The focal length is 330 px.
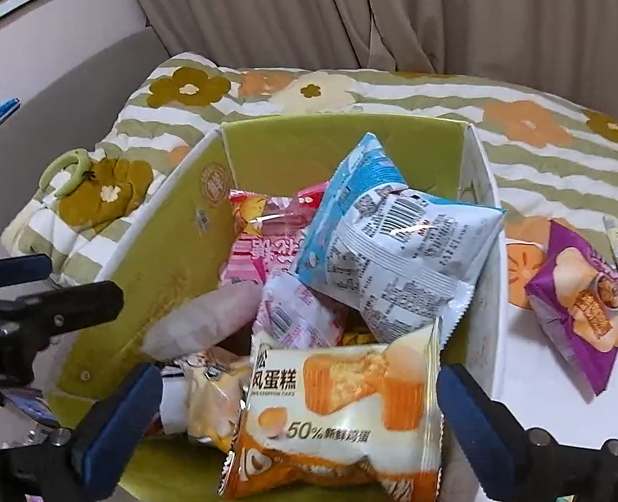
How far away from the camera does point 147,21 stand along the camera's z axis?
1.17 meters

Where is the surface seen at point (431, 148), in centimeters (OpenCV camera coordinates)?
(11.4, -9.6, 27.8)

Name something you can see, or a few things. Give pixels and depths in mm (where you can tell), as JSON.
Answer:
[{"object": "chiffon cake packet", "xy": [339, 411]}, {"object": "pale pink translucent packet", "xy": [200, 316], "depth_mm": 220}]

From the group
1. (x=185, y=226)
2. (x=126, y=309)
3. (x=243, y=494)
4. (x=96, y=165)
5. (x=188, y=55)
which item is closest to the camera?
(x=243, y=494)

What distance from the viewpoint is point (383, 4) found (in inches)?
36.59

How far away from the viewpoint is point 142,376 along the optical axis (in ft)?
0.30

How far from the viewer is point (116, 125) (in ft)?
3.18

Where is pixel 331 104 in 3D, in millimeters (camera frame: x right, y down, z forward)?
(74, -464, 958)

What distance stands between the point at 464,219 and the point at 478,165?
0.10m

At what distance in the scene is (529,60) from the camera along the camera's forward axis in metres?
0.91

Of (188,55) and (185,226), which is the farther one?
(188,55)

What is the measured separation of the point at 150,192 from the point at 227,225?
598 mm

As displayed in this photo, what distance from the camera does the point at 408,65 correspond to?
1100mm

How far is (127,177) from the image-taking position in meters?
0.82

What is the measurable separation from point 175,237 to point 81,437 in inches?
8.45

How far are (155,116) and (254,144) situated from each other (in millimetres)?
846

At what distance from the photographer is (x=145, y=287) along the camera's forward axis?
0.23 m

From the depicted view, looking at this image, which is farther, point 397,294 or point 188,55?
point 188,55
